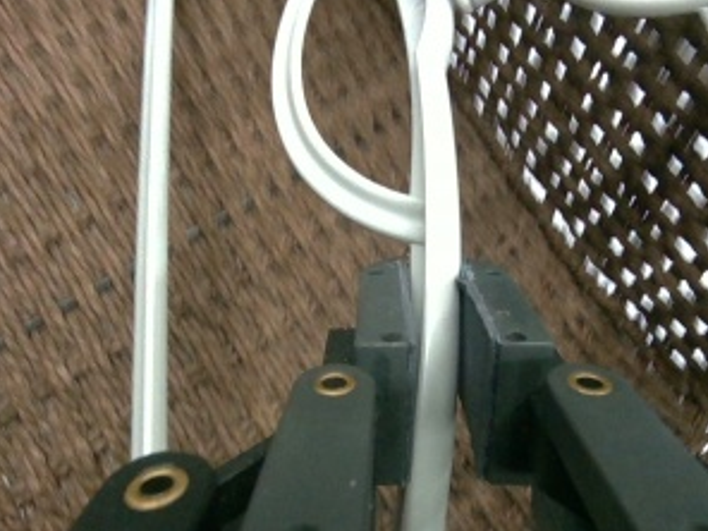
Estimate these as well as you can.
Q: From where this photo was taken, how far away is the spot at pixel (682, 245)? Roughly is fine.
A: ~18 cm
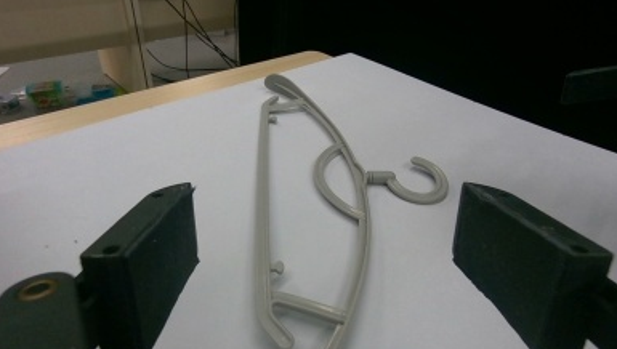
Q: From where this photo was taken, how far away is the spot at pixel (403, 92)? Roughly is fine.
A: ~55 cm
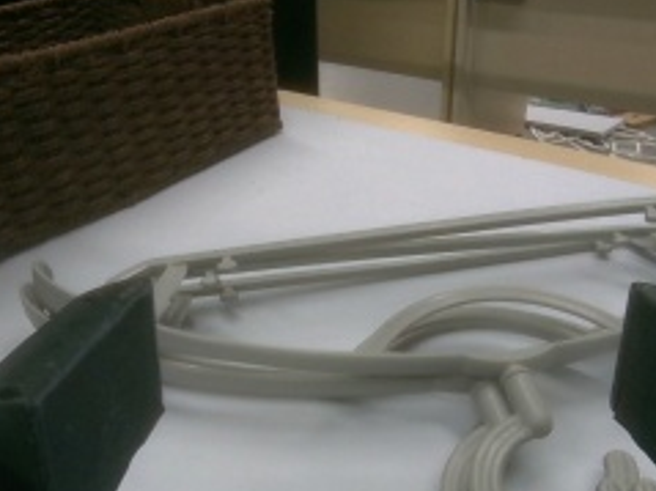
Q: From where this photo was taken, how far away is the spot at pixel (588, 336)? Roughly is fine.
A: ~29 cm
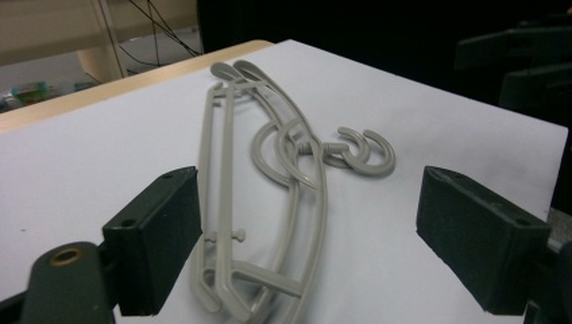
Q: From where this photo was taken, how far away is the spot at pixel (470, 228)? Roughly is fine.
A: ~8 cm
